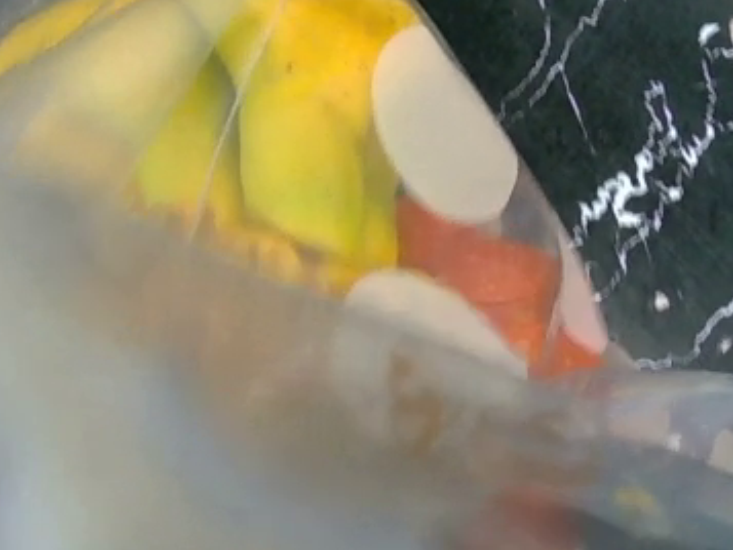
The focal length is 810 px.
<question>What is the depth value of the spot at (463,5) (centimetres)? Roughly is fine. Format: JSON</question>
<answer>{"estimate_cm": 21}</answer>
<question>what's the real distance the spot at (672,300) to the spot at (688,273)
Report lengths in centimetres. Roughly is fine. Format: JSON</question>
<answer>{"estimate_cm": 1}</answer>
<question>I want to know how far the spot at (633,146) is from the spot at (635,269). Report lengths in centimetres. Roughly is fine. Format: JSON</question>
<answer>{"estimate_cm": 4}</answer>
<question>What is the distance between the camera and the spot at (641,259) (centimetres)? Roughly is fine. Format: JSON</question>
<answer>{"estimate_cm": 23}</answer>
